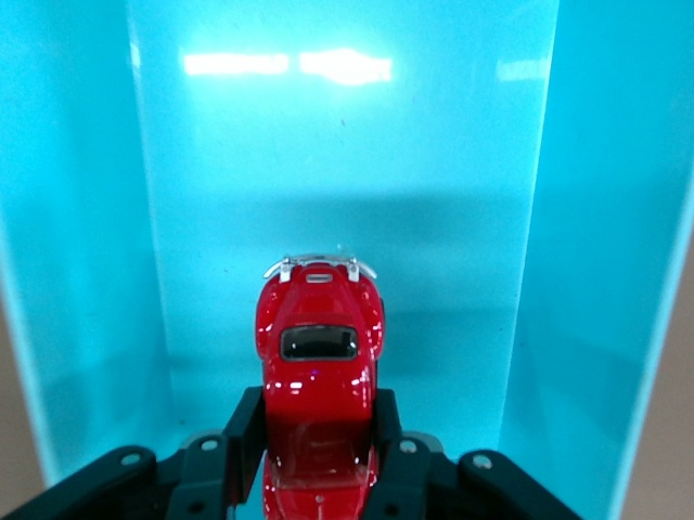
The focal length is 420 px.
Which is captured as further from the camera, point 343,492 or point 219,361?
point 219,361

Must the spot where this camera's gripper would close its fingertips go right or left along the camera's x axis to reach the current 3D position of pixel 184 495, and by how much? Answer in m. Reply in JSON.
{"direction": "left", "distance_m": 0.025}

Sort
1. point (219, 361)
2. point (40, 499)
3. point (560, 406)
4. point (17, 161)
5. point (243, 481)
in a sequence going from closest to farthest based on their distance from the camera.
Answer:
point (40, 499) < point (243, 481) < point (17, 161) < point (560, 406) < point (219, 361)

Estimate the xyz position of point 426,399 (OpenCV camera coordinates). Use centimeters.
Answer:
(5.1, 9.1, 27.6)

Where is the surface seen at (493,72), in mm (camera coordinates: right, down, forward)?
(77, -102, 224)

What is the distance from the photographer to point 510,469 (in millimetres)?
105

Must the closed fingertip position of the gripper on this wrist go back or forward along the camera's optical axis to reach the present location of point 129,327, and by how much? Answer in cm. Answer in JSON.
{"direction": "forward", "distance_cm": 5.5}

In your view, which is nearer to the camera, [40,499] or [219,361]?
[40,499]

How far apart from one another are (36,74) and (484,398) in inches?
11.29

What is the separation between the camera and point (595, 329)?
0.618 ft

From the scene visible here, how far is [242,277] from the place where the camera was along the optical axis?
0.25 metres

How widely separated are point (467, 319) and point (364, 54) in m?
0.17

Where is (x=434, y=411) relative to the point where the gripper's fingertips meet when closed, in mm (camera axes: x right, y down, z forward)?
(67, 40, 115)

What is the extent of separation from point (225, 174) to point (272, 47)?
0.07 meters

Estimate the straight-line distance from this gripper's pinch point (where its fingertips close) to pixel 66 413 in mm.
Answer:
107

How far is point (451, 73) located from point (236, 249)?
0.15m

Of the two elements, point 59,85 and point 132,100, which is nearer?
point 59,85

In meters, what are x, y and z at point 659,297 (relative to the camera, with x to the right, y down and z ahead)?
(0.114, 0.013, 0.153)

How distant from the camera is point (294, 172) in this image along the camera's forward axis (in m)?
0.23

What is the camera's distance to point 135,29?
0.692 ft

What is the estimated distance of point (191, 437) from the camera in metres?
0.12

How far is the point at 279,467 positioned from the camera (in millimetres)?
138

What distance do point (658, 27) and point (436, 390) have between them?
0.22 meters

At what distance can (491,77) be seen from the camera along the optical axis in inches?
8.84

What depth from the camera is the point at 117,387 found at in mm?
209

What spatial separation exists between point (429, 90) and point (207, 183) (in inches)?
5.20

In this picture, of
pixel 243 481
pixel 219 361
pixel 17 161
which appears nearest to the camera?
pixel 243 481
